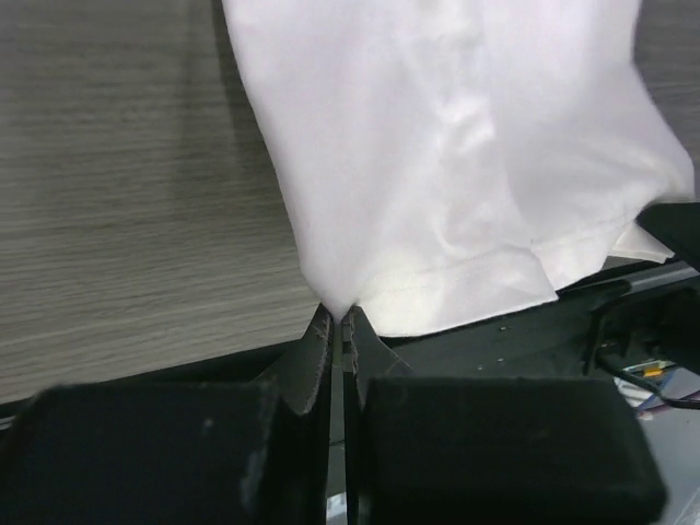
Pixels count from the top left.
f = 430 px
What depth would a depth sensor at the camera report for the spot at column 92, row 36?
=> 0.151 meters
What depth would a depth sensor at the camera report for the spot at column 509, row 214?
=> 0.219 meters
What depth would a depth sensor at the camera report for the spot at column 63, row 235?
=> 0.169 meters
What depth would a depth sensor at the camera report for the spot at column 648, row 175?
=> 0.231 meters
What depth would a depth sensor at the camera report for the spot at column 514, row 360?
=> 0.312 meters
What depth would a depth sensor at the camera report for the spot at column 328, row 24?
=> 0.177 meters
How far away from the viewer does the spot at column 129, row 133 sit?
=> 0.166 meters
